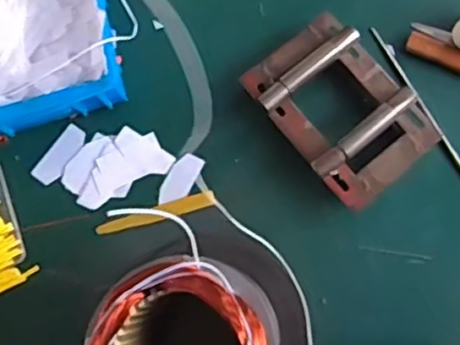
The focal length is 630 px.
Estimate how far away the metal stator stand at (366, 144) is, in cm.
69.9
